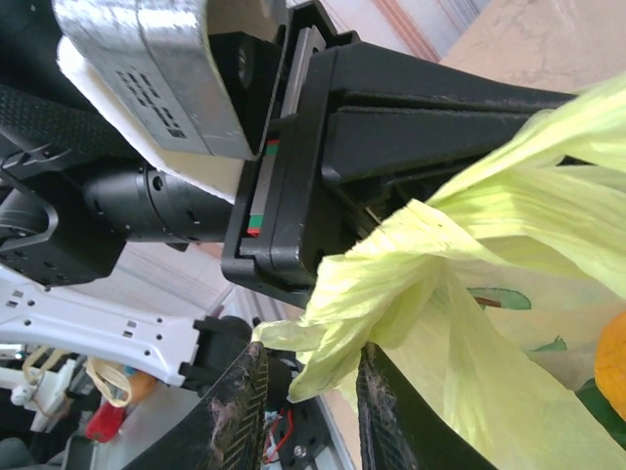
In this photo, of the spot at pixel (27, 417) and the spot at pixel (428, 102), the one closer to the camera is the spot at pixel (428, 102).
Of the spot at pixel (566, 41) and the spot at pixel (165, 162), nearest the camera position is the spot at pixel (165, 162).
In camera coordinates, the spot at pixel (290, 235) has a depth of 10.0 centimetres.
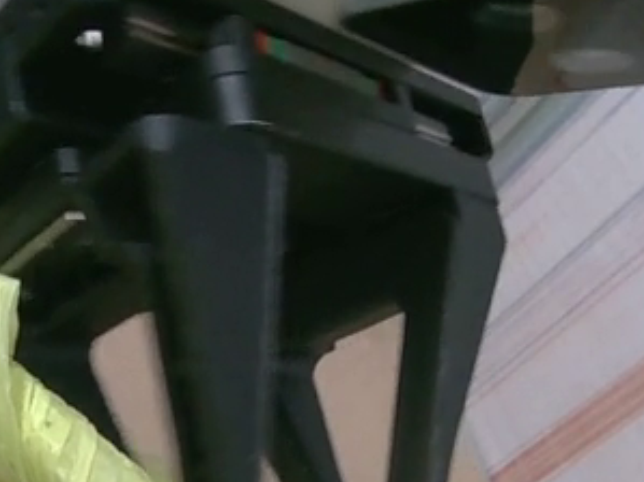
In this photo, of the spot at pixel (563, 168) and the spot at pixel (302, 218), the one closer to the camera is the spot at pixel (302, 218).
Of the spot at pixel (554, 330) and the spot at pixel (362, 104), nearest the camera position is the spot at pixel (362, 104).
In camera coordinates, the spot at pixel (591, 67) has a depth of 11.2 centimetres.
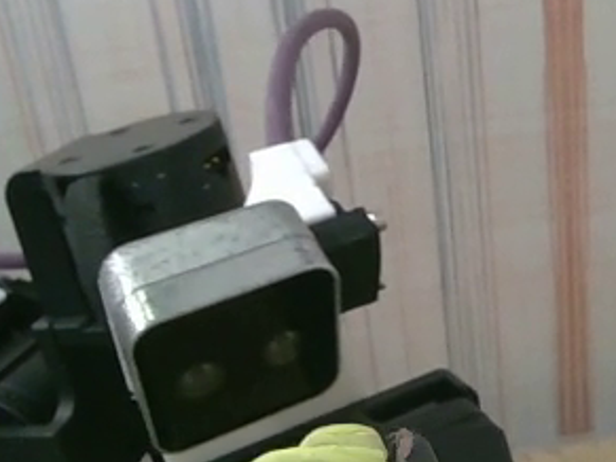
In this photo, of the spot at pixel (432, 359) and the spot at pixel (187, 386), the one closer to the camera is the spot at pixel (187, 386).
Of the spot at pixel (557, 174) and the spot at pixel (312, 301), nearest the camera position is the spot at pixel (312, 301).
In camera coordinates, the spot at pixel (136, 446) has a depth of 30.5 centimetres.
